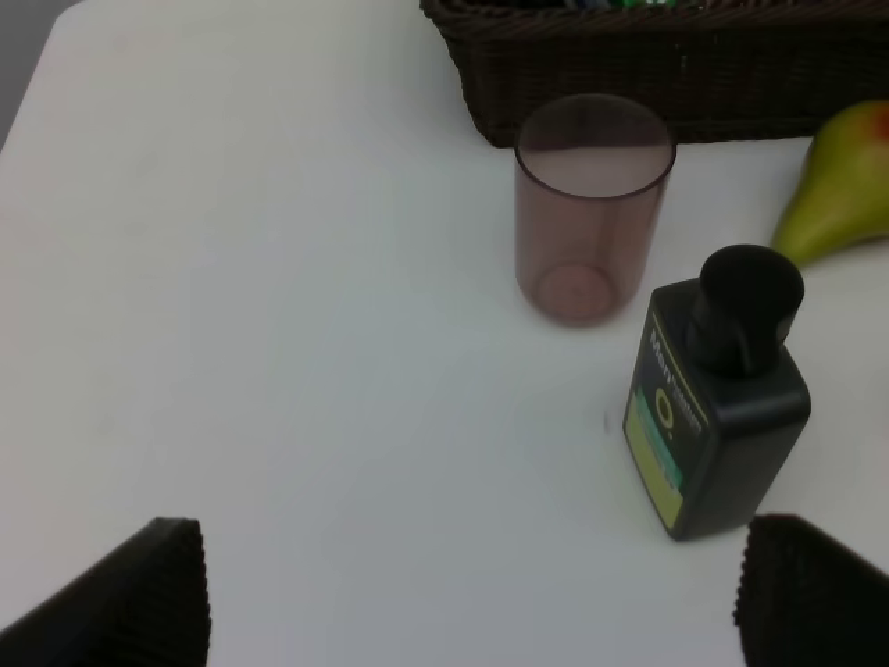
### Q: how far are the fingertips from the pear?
approx. 34.3 cm

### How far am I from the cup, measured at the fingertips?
approx. 23.4 cm

